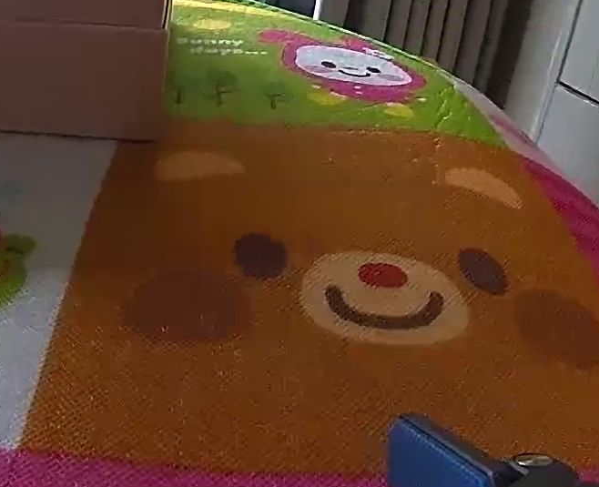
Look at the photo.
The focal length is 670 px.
**How far does pixel 276,423 lie from the point of view of this shot? Reply in plain English.**
Pixel 276,423 sits about 16.9 cm away.

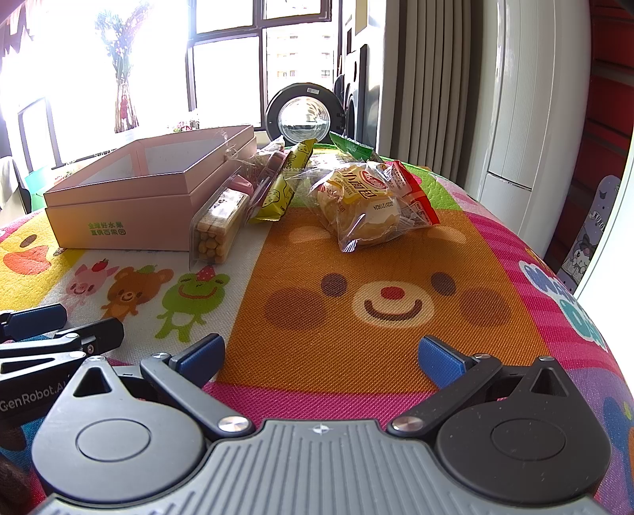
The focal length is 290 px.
**How far does pixel 306,134 lie from the point of view of this shot? Reply in plain English.**
Pixel 306,134 sits about 175.3 cm away.

